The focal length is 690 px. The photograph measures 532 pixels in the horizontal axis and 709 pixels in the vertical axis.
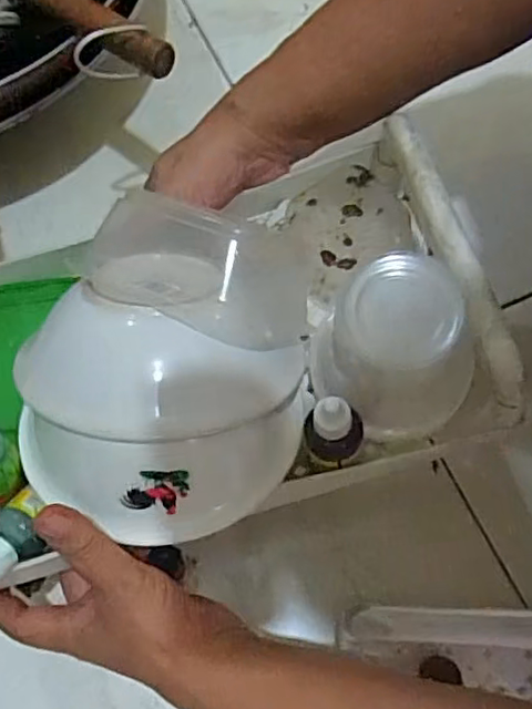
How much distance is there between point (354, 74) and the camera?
1.239 ft

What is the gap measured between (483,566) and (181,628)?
0.238 metres

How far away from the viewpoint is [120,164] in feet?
1.858

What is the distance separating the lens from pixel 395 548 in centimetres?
46.8

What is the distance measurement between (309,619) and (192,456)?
182mm

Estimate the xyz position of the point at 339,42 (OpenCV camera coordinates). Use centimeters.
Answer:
(3.8, -16.1, 37.3)

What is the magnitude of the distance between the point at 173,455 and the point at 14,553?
0.097 metres

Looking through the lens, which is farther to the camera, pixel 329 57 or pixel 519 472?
pixel 519 472

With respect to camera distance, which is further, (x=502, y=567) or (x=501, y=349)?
(x=502, y=567)

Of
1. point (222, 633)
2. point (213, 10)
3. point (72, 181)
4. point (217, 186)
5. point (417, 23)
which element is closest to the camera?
point (222, 633)

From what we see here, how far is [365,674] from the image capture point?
0.308 meters

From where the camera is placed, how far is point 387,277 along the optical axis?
33.7cm

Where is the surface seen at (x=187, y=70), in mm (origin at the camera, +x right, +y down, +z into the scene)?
(-68, -245, 615)

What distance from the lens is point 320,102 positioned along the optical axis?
388 mm

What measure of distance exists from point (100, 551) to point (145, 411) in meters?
0.068

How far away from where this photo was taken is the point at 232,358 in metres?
0.325

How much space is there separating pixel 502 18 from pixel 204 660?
342 mm

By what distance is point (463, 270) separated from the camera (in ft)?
1.126

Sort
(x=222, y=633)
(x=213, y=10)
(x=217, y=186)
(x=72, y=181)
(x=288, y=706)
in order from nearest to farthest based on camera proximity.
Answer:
(x=288, y=706) < (x=222, y=633) < (x=217, y=186) < (x=72, y=181) < (x=213, y=10)

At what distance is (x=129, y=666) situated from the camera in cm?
32.3

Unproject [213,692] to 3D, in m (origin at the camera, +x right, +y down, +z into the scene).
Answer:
(-0.024, 0.152, 0.302)

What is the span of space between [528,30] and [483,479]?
0.281 m

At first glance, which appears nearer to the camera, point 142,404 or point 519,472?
point 142,404
